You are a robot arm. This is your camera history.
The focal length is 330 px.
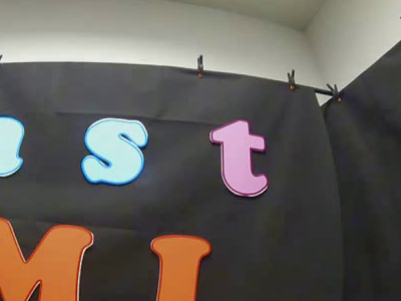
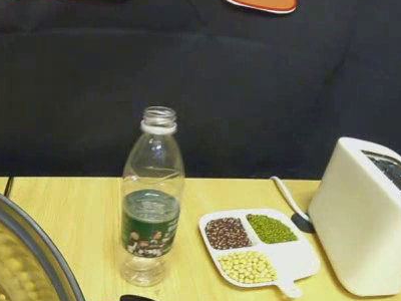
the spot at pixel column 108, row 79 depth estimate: 49.8 centimetres
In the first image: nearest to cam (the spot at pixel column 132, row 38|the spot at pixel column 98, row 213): The spot at pixel column 98, row 213
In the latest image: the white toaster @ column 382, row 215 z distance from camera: 29.2 centimetres
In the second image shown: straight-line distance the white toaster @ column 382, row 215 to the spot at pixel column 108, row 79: 42.6 centimetres
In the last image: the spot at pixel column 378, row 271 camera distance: 28.9 centimetres
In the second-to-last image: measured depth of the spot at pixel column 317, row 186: 106.0 centimetres
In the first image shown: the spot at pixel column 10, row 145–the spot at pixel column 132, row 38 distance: 88.6 centimetres
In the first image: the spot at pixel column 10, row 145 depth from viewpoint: 86.1 centimetres
